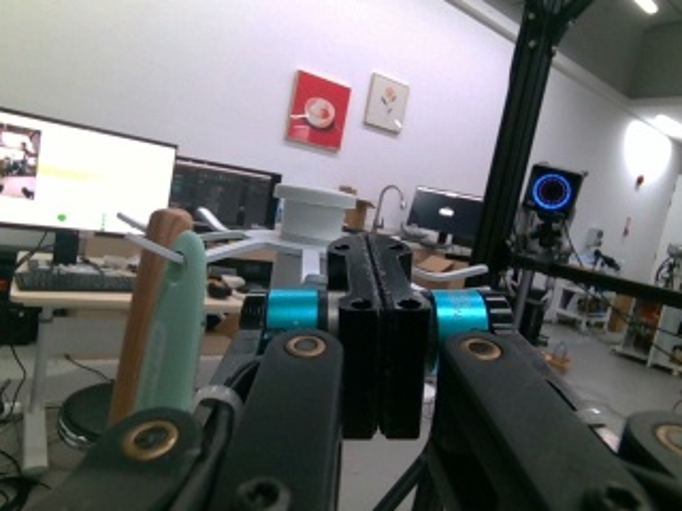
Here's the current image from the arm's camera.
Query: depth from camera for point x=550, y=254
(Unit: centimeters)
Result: Roughly 132.7 cm.
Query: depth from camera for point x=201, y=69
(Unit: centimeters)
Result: Roughly 289.5 cm.
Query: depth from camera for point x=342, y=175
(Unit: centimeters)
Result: Roughly 357.2 cm.
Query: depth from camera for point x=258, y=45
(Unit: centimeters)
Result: Roughly 306.6 cm.
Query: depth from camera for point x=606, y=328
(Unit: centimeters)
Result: Roughly 523.5 cm.
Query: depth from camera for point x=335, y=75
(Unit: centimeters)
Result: Roughly 340.8 cm.
